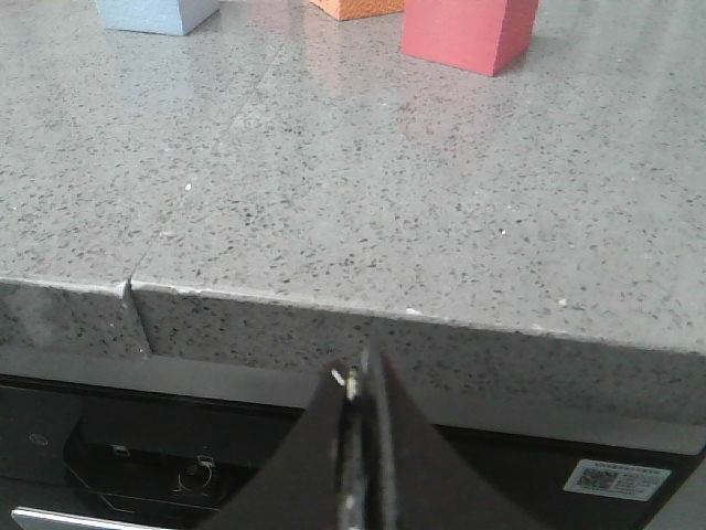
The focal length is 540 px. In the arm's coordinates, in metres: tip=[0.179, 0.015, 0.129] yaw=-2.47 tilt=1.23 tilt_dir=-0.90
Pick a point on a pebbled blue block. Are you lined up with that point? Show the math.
Pebbled blue block: pixel (170, 17)
Spot straight below the gripper: (365, 474)
Gap right in the image ≈ -0.119 m
Gap up in the image ≈ 0.299 m
Image right, in the arm's axes = (cos(yaw), sin(yaw)) = (cos(-2.47), sin(-2.47)) = (-0.783, -0.622)
Image up, in the arm's axes = (-sin(yaw), cos(yaw)) = (0.622, -0.783)
Move = gap right × image right + gap up × image up = -0.119 × (-0.783, -0.622) + 0.299 × (0.622, -0.783) = (0.279, -0.160) m
Goal = tip + move = (0.179, 0.015) + (0.279, -0.160) = (0.458, -0.145) m
Length of the move = √(0.279² + (-0.160)²) = 0.322 m
Lined up (within 0.02 m)? 0.322 ≥ 0.02, so no
